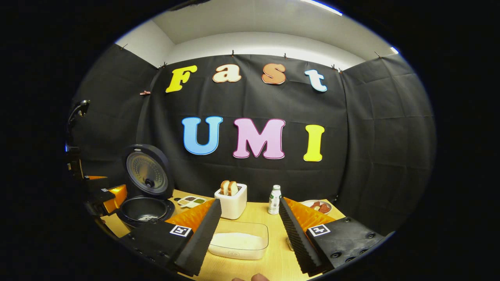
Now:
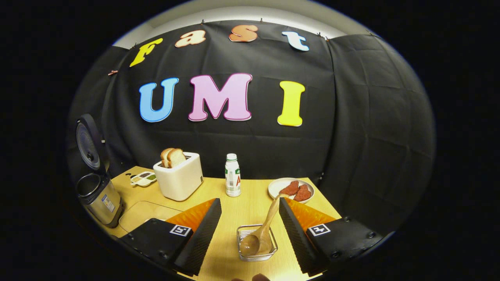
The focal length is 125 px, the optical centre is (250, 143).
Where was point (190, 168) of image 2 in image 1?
[242, 195]
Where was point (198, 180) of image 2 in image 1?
[245, 204]
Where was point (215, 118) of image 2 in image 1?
[256, 156]
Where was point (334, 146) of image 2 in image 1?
[346, 174]
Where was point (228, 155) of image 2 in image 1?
[274, 186]
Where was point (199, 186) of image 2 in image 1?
[245, 208]
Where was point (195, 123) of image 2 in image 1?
[238, 159]
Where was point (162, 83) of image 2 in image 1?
[207, 120]
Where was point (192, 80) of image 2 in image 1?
[235, 122]
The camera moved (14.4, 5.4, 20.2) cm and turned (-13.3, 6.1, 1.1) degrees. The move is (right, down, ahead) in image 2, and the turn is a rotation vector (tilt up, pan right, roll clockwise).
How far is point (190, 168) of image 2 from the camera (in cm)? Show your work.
Match in image 1: (242, 195)
Lens distortion: too large to triangulate
Estimated depth ≈ 46.4 cm
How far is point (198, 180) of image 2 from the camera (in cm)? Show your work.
Match in image 1: (245, 204)
Lens distortion: too large to triangulate
Estimated depth ≈ 52.2 cm
